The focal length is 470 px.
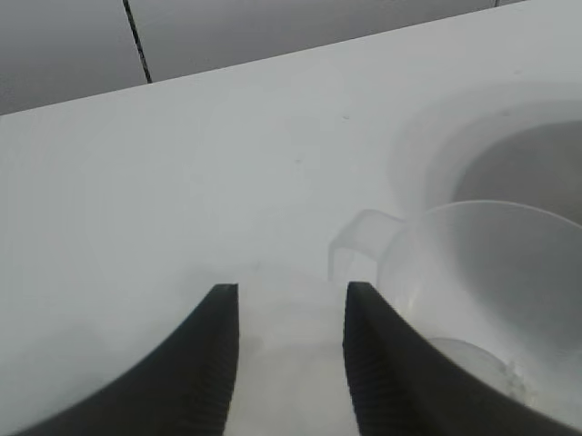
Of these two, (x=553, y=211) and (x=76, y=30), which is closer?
(x=553, y=211)

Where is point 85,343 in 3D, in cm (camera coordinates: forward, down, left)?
(21.4, 6.2, 9.5)

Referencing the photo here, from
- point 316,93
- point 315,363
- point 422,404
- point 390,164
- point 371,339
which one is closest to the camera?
point 422,404

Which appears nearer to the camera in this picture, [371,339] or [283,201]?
[371,339]

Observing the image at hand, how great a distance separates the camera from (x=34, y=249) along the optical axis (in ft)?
0.842

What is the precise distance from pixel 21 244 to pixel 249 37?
316mm

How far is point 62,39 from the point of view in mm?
426

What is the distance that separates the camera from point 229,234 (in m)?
0.256

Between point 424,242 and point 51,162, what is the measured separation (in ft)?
0.797

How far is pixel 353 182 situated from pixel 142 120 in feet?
0.543

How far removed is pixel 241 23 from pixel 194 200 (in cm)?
26.6

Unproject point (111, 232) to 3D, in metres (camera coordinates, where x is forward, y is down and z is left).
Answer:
(0.263, 0.015, 0.103)

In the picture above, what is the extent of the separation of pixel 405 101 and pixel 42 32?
1.051 ft

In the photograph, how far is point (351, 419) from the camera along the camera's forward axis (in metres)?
0.183

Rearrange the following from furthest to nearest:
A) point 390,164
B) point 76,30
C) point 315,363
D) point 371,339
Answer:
point 76,30 → point 390,164 → point 315,363 → point 371,339

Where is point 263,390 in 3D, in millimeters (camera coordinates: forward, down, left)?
(193, 75, 14)

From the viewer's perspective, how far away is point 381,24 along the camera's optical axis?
0.523 meters

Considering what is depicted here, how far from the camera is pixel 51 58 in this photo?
433 mm

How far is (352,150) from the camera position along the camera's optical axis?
304mm

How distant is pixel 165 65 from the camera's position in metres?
0.475

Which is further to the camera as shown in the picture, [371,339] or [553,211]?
[553,211]

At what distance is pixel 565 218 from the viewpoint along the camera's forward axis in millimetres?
248

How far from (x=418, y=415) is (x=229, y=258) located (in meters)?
0.186
